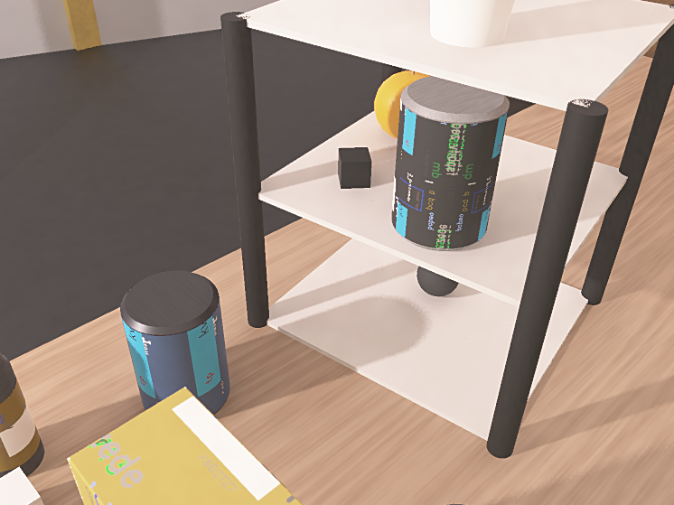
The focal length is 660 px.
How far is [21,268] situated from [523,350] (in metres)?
1.724

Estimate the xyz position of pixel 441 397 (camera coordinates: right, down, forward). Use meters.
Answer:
(0.089, 0.124, 0.562)

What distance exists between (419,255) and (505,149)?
0.194 meters

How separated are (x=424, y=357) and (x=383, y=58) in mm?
291

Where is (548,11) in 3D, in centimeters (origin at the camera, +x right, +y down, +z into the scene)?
(15.8, -18.0, 49.0)

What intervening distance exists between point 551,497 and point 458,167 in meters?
0.258

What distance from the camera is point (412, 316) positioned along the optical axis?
64.3cm

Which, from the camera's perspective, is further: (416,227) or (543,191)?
(543,191)

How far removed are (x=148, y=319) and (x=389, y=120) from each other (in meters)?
0.278

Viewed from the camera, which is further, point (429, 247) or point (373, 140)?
point (373, 140)

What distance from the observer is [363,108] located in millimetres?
2728

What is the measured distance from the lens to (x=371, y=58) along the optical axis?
0.418 metres

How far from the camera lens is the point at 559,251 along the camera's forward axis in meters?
0.398

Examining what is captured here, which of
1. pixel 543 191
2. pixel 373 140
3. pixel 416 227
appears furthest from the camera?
pixel 373 140

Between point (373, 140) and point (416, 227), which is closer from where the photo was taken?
point (416, 227)

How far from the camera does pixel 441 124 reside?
0.425 m

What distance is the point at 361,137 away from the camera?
0.634 metres

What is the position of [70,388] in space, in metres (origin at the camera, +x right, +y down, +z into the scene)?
(-0.231, 0.117, 0.572)

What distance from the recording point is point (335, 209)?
53.2cm

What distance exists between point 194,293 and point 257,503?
0.265 meters

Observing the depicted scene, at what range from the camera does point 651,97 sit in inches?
21.14

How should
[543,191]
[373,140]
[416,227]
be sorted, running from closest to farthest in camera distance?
[416,227] → [543,191] → [373,140]

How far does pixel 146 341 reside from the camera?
1.576 ft
